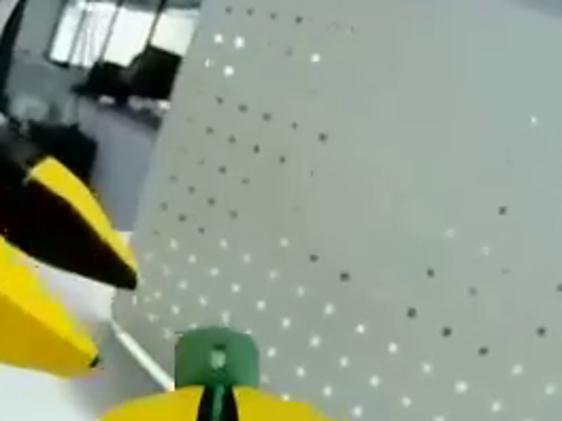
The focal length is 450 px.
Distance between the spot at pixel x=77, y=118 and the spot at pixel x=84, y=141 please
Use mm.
276

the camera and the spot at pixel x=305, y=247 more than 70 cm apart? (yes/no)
no

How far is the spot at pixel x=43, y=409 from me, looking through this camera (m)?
0.288

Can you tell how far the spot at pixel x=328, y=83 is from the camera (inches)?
11.8

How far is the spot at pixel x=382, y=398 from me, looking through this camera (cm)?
26.9

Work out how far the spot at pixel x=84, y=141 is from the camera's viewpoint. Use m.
2.435

